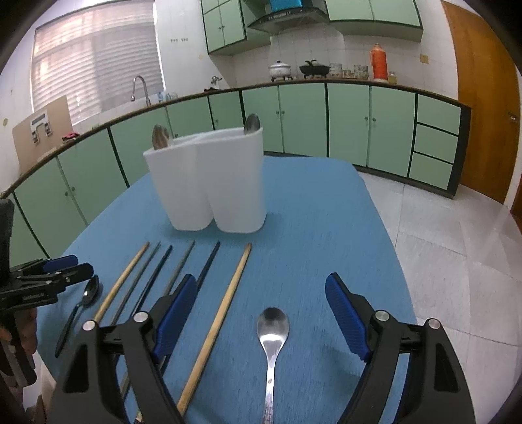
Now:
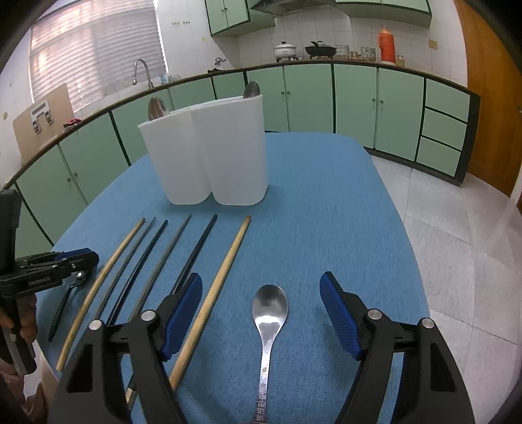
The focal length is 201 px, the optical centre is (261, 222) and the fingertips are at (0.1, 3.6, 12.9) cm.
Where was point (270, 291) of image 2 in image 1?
[272, 313]
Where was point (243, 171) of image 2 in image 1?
[244, 201]
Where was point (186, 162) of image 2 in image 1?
[190, 191]
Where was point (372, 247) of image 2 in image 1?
[364, 270]
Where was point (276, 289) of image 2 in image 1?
[278, 311]
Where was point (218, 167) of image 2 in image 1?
[221, 197]
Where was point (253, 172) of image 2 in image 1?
[253, 202]
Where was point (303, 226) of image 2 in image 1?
[300, 252]
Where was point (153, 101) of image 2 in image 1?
[157, 130]
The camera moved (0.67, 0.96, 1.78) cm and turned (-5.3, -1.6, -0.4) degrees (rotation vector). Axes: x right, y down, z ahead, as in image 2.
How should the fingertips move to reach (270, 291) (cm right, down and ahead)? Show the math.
Match in image 1: (272, 313)
Lens distortion: small
Corrected for the turn = (272, 313) rotated by (5.3, 1.6, 0.4) degrees = (277, 292)
Shift in x = 277 - 270 = 7 px, too small to triangulate
Depth by eye ~ 14.7 cm
Right of the camera ~ 0.7 cm
Down from the camera ~ 5.2 cm
Offset = (right, down, depth) - fingertips = (0.7, 5.2, 14.7) - (0.1, 3.6, 12.9) = (0.6, 1.6, 1.8) cm
Would closing now pinch that exact spot? no
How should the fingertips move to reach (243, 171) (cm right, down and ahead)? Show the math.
Match in image 1: (244, 201)
Lens distortion: too large to triangulate
Depth by eye ~ 21.0 cm
Right of the camera ~ -1.9 cm
Down from the camera ~ -5.5 cm
Offset = (right, down, depth) - fingertips = (-1.9, -5.5, 21.0) - (0.1, 3.6, 12.9) = (-2.0, -9.1, 8.1) cm
Would closing now pinch that exact spot? no
